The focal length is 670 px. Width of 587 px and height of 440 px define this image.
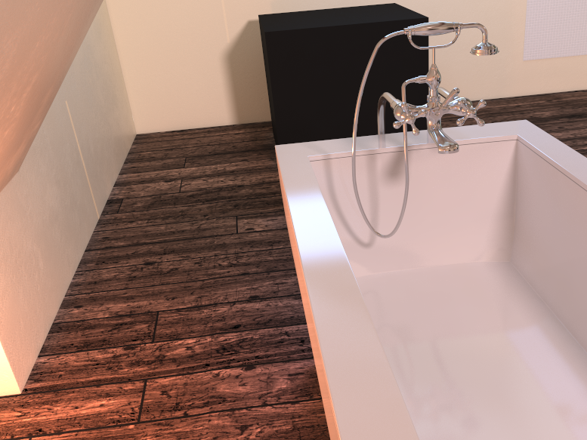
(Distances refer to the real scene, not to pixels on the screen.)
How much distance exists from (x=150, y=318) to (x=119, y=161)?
1.87m

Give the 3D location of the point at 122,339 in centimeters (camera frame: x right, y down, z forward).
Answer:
(-60, 42, 236)

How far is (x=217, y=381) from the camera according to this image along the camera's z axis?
209 centimetres

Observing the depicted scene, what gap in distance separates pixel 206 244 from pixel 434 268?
4.24 ft

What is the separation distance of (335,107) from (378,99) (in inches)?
9.5

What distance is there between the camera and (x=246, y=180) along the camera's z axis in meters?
3.75

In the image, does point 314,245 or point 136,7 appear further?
point 136,7

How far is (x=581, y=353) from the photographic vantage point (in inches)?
61.8

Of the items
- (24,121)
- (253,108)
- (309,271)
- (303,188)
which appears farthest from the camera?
(253,108)

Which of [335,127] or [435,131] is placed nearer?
[435,131]

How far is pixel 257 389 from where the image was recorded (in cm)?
204

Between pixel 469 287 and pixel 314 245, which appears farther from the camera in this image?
pixel 469 287

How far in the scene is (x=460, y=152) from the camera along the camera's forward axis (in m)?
1.97

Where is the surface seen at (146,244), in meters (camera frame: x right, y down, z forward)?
(-0.67, 0.11, 3.08)

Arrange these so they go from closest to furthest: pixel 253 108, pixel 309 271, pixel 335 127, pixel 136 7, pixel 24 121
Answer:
pixel 309 271 → pixel 24 121 → pixel 335 127 → pixel 136 7 → pixel 253 108

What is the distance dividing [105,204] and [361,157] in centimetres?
202

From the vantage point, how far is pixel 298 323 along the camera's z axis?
2.35 metres

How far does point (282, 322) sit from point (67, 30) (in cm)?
118

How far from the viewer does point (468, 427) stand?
1386mm

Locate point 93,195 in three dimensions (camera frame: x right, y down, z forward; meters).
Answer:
(-0.99, -0.12, 3.37)

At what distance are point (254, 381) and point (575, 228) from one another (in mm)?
1050

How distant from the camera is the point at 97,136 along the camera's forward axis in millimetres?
3652

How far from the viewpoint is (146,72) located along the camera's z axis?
4.66 m
